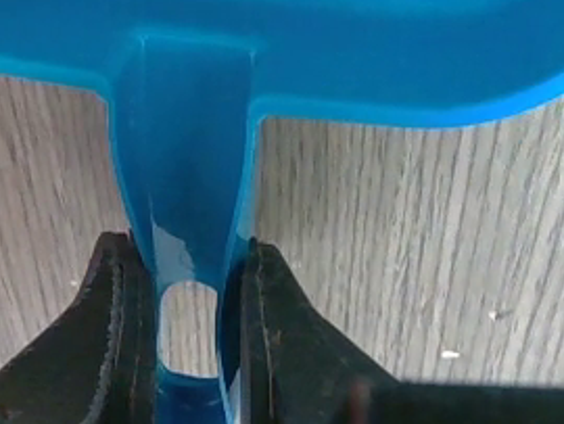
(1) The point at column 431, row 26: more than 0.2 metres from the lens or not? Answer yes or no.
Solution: No
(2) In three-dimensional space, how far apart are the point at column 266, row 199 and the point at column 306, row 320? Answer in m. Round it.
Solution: 0.05 metres
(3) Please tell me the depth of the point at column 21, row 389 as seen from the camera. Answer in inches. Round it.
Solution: 3 inches
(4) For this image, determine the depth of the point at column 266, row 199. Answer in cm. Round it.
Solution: 15 centimetres
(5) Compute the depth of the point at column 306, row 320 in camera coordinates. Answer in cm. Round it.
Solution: 10 centimetres
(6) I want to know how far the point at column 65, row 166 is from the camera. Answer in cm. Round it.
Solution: 15 centimetres
